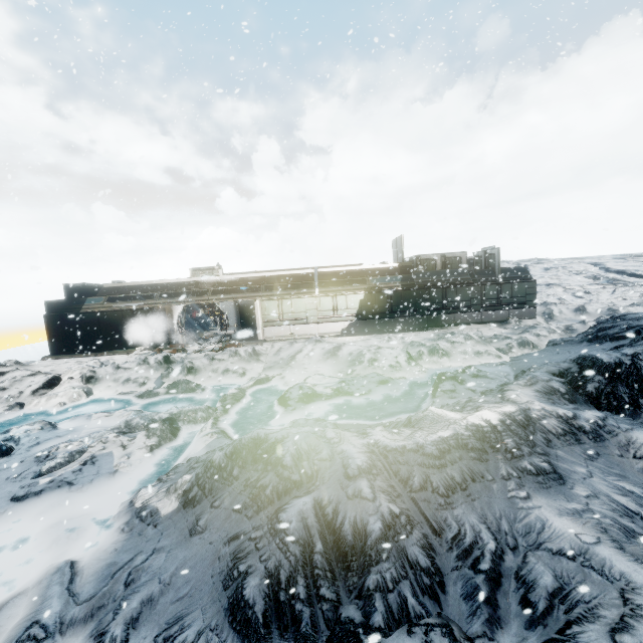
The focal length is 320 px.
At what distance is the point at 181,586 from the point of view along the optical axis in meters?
4.85

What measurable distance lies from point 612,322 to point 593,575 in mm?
17602

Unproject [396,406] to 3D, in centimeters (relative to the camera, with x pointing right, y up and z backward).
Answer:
(289, -328, -1241)

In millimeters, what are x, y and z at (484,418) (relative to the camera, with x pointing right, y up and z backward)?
(3440, -2043, -6773)

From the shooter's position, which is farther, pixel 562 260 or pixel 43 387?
pixel 562 260

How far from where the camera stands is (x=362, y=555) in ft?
14.9

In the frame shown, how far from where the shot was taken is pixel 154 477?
8.65 meters

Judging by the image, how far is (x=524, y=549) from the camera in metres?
4.60

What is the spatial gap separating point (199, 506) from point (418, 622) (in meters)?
4.25

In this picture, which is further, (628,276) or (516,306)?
(628,276)

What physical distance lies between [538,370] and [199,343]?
18.4 meters

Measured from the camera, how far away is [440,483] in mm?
5574

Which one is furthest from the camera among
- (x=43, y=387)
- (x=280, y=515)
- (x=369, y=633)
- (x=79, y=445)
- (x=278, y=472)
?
(x=43, y=387)

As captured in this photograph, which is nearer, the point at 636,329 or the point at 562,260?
the point at 636,329

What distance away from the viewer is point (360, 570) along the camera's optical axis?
444 centimetres

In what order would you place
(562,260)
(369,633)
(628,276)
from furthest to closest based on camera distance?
1. (562,260)
2. (628,276)
3. (369,633)

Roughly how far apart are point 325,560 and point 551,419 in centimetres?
604

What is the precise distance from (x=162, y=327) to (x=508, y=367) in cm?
2063

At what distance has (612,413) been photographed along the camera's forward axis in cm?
891

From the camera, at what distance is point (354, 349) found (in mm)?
17578

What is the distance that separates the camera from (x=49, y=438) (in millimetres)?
10883

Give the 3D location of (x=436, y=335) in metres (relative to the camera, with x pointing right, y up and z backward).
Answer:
(7.21, -0.85, -20.14)

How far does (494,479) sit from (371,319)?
15.9 m
